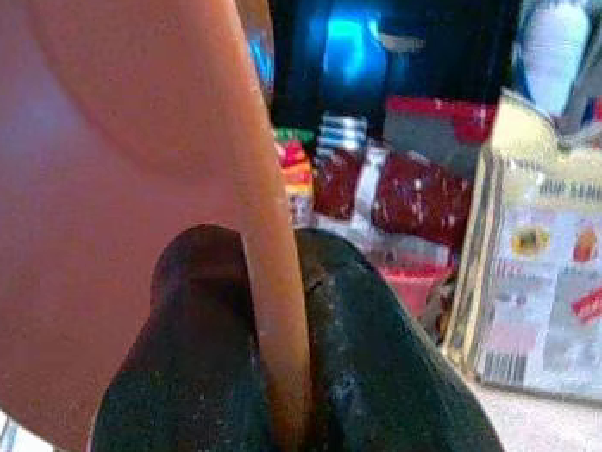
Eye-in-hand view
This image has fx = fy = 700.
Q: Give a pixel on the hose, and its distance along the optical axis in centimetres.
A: Hose not found
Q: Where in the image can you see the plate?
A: (33, 69)
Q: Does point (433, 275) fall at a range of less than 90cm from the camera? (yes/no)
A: Yes
